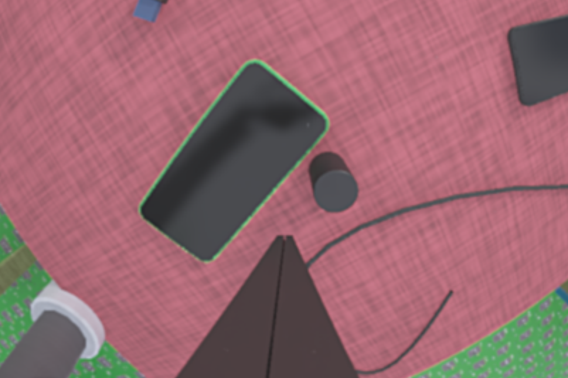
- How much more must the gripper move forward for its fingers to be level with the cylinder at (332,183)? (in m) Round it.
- Still 0.08 metres.
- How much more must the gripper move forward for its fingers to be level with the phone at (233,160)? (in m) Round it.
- Still 0.12 metres.
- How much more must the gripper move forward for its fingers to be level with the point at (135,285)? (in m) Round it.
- Still 0.12 metres.
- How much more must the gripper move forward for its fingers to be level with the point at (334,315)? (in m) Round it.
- Still 0.13 metres.
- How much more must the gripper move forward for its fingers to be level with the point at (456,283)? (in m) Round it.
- Still 0.14 metres.
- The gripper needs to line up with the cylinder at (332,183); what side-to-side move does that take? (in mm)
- About 26 millimetres right.
